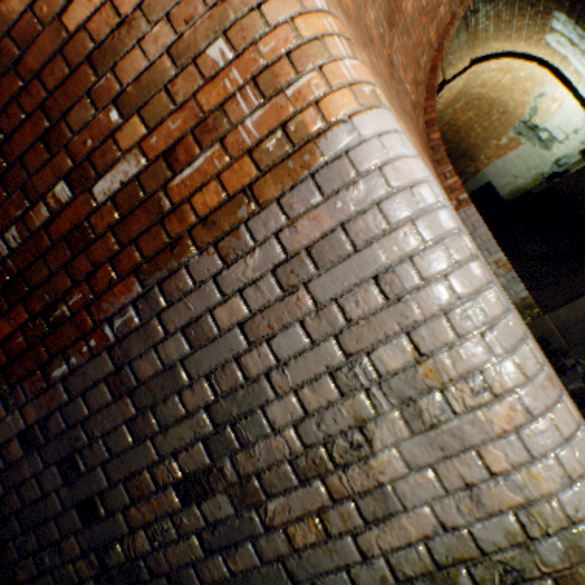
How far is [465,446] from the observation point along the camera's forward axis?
1.45m

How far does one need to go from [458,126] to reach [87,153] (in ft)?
64.0

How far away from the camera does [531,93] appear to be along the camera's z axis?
1663 centimetres

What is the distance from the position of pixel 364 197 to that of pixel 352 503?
3.10ft

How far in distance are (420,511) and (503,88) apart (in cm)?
1863

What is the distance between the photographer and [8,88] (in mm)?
1831

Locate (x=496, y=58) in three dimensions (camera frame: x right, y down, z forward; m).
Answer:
(6.14, -7.15, 15.11)

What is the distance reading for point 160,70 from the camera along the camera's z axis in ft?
5.43

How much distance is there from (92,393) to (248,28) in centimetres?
144

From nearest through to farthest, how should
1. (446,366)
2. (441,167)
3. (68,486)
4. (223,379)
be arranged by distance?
(446,366) → (223,379) → (68,486) → (441,167)

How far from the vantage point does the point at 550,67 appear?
1463 centimetres

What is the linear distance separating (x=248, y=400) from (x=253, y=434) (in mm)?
115

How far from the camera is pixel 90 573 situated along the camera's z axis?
198 cm

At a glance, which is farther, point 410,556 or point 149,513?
point 149,513

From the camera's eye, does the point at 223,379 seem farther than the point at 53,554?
No

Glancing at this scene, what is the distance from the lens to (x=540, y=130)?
17276mm

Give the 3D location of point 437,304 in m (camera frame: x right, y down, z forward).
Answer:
(0.41, 0.03, 1.45)

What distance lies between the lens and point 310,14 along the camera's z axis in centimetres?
154

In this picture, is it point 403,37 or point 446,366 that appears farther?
point 403,37

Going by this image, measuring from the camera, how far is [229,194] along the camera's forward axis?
5.37 feet

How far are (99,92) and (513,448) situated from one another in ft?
5.81

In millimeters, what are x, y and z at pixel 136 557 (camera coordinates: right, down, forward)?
(-596, 1004, 1895)

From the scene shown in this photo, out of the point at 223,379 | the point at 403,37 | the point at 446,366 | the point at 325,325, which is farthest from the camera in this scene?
the point at 403,37
